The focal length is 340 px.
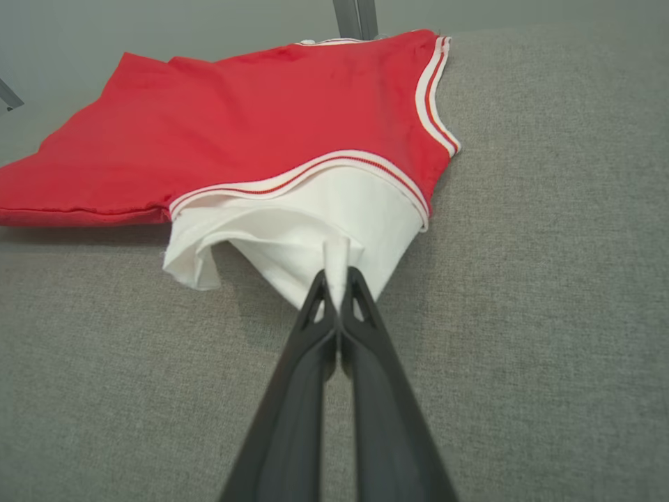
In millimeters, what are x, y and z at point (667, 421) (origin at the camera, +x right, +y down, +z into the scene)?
(132, 68, 134)

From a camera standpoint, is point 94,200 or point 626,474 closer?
point 626,474

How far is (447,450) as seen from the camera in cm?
14.7

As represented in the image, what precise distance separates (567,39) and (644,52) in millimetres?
57

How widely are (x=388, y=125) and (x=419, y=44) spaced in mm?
117

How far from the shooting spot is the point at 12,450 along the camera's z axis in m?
0.19

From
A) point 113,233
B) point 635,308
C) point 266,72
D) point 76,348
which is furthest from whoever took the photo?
point 266,72

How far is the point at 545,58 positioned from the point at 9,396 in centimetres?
45.9

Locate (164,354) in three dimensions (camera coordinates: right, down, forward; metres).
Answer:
(-0.098, 0.060, 0.196)

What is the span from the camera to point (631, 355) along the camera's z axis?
14.9cm

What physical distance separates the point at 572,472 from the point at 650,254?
0.11 meters

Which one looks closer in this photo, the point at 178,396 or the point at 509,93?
the point at 178,396

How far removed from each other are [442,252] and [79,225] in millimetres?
262

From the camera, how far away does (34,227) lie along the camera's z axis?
0.954 ft

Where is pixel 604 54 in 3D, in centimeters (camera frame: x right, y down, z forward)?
(21.0, -15.2, 26.3)

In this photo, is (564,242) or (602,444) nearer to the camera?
(602,444)

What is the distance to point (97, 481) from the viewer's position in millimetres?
173

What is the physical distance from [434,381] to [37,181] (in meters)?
0.34

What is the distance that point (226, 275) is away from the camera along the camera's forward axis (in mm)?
212

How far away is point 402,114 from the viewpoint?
24.8 centimetres

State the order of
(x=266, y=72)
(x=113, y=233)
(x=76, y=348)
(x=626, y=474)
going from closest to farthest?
(x=626, y=474) < (x=76, y=348) < (x=113, y=233) < (x=266, y=72)

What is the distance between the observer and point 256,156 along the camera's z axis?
10.01 inches

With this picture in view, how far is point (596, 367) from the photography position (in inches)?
5.89
